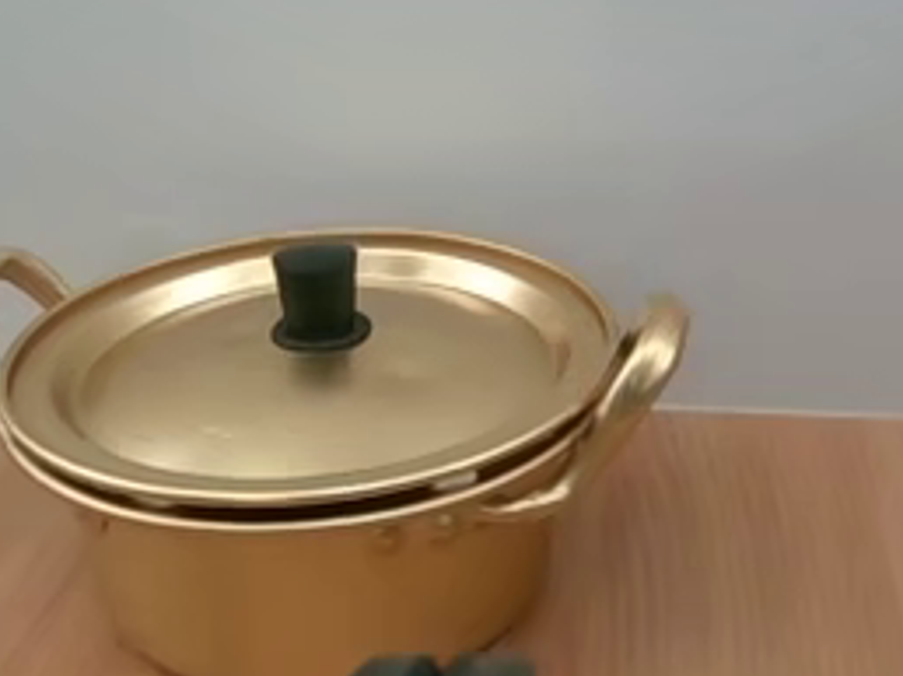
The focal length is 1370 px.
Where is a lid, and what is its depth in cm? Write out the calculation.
Position in the image: (316, 369)
Opposite edges: (0, 401), (613, 340)
Size in pixels = √((613 - 0)² + (401 - 340)²) = 616 px
Real size ≈ 16.1 cm
Distance from the camera = focal length × real size / size in pixels = 1370 × 16.1 / 616 = 35.8 cm
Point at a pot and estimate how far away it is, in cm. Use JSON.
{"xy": [327, 439], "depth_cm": 33.4}
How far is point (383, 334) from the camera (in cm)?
38.1
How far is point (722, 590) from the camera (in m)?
0.406
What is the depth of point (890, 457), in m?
0.477
